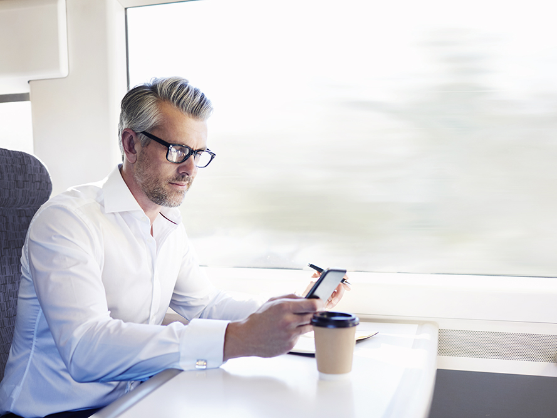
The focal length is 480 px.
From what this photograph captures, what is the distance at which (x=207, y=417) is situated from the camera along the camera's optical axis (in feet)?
2.51

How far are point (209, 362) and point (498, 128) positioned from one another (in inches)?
43.0

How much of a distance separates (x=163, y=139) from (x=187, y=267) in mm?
422

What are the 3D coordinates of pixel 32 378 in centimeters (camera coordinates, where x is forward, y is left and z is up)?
(115, 58, -40)

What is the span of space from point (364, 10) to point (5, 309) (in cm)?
137

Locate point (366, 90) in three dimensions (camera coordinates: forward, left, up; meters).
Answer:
(1.58, -0.29, 0.39)

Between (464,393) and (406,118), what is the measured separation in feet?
2.86

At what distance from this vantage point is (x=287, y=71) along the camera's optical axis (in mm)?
1656

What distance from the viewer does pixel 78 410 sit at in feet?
3.78

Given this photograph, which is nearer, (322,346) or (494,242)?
(322,346)

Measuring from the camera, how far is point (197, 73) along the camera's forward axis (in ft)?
5.80

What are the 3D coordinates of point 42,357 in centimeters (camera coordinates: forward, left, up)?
(117, 56, -36)

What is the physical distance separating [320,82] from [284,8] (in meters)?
0.30

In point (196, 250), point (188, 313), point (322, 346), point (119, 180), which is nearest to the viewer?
point (322, 346)

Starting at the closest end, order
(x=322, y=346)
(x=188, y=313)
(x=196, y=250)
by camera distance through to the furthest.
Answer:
1. (x=322, y=346)
2. (x=188, y=313)
3. (x=196, y=250)

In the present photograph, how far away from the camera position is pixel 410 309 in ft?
4.77

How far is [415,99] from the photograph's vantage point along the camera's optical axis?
153 centimetres

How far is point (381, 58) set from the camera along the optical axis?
1560mm

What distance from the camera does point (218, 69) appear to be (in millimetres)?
1743

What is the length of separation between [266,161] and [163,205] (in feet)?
1.58

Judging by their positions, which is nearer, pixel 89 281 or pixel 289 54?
pixel 89 281

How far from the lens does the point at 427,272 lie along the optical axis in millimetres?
1532
